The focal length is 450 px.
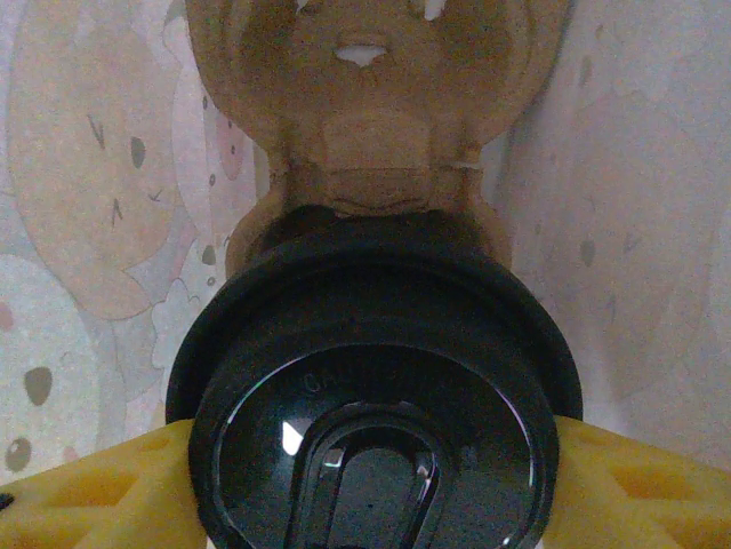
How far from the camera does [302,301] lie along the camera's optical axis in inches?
3.07

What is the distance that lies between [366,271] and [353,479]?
36 mm

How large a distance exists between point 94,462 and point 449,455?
5.9 centimetres

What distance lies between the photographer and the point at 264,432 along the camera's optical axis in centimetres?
7.4

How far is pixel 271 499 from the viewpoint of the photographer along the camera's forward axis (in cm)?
7.6

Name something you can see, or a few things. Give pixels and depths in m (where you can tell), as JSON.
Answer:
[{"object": "takeout coffee", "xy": [371, 400], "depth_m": 0.072}, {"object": "brown pulp cup carrier", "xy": [377, 103]}]

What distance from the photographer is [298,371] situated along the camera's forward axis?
0.07 metres

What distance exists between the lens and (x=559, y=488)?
0.267 feet

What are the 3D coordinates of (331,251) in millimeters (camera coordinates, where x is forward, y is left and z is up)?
(81, 6, 4)

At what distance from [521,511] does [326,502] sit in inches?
1.35

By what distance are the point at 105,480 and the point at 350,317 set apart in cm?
4.7

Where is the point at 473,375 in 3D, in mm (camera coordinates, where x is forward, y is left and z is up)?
(72, -17, -16)

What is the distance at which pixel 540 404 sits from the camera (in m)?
0.07

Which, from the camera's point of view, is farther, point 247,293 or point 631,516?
point 247,293

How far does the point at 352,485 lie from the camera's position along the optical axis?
7.4cm

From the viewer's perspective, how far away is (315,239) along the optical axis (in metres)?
0.08

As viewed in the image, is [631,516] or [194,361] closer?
[631,516]
